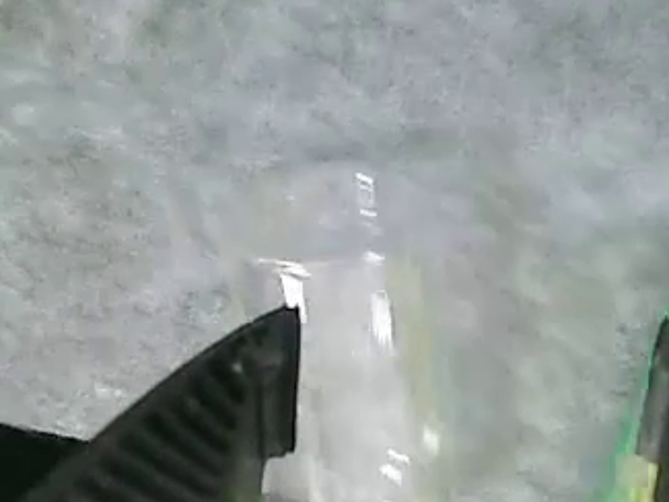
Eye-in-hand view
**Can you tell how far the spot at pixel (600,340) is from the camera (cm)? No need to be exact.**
Roughly 22cm

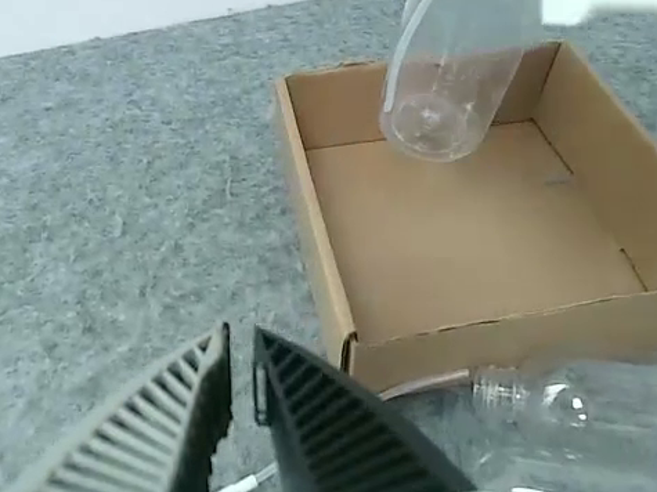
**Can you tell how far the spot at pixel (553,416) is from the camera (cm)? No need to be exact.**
Roughly 27cm

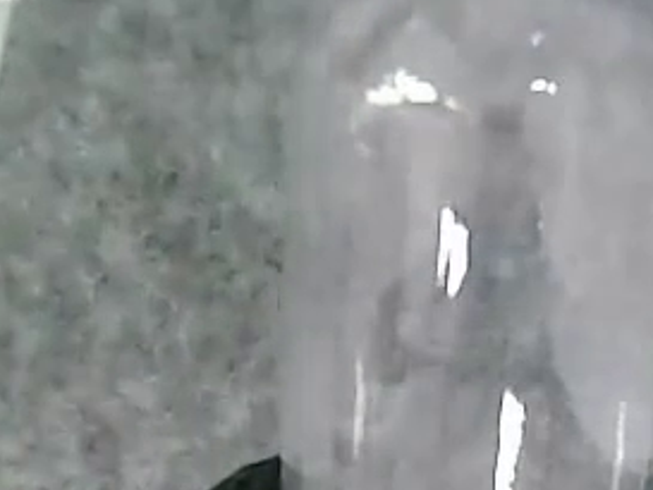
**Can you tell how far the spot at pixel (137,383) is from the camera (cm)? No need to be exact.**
Roughly 15cm

